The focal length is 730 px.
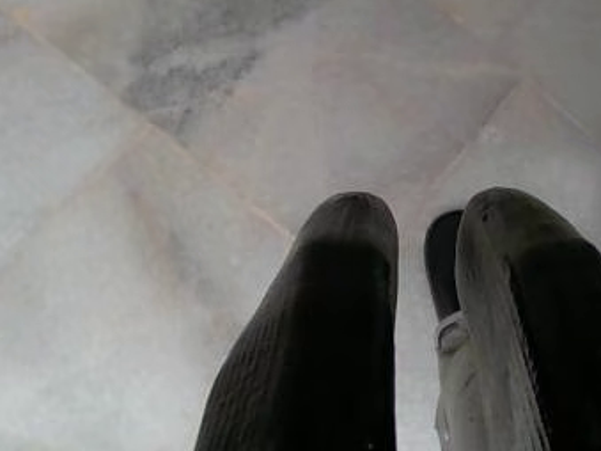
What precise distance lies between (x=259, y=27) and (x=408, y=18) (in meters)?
0.144

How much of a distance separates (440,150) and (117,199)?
1.038ft

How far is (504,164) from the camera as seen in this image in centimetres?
65.1

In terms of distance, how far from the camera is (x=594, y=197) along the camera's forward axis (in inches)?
25.12

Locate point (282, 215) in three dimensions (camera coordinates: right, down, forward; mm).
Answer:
(-15, -10, 691)

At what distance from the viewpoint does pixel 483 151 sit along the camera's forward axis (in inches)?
25.74

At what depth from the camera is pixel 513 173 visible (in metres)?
0.650

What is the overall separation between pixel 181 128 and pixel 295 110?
11.3 centimetres

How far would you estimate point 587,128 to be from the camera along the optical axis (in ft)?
2.086

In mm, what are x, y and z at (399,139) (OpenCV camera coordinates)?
(94, -81, 667)

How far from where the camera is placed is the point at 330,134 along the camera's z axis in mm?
679

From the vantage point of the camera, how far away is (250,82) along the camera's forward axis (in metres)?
0.691

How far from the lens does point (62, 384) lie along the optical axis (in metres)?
0.739

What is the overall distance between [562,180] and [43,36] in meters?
0.526

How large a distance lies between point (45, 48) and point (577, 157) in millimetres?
529

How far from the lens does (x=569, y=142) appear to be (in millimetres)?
639

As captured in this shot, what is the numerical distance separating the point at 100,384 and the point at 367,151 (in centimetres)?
34.4

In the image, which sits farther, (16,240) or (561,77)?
(16,240)

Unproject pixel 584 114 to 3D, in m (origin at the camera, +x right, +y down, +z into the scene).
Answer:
(0.263, -0.102, 0.636)

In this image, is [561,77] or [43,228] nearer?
[561,77]
